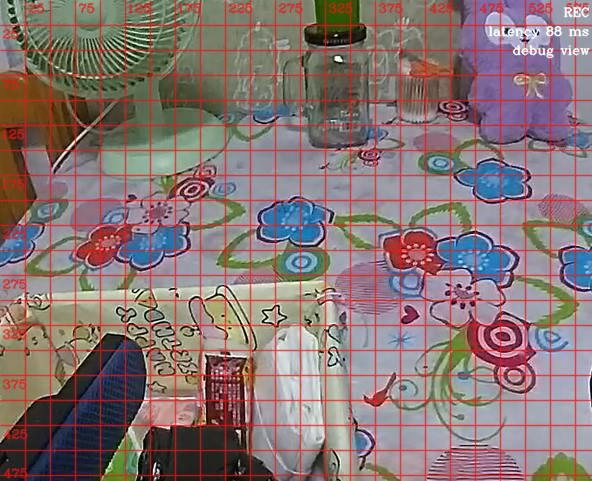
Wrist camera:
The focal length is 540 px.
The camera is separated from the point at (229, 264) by 0.476 metres.
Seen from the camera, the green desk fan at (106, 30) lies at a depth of 0.473 metres.
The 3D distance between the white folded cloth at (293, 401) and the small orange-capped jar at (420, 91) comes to 0.513 metres.
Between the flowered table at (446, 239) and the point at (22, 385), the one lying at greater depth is the flowered table at (446, 239).
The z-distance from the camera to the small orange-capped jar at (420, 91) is 0.653 metres.
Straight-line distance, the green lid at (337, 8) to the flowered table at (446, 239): 0.284 metres.
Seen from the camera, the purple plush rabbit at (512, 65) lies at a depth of 0.587 metres.
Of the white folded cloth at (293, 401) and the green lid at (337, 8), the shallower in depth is the white folded cloth.
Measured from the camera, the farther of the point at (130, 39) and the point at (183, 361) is the point at (130, 39).
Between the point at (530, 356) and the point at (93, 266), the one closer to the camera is the point at (530, 356).
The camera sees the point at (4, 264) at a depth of 0.497 metres.
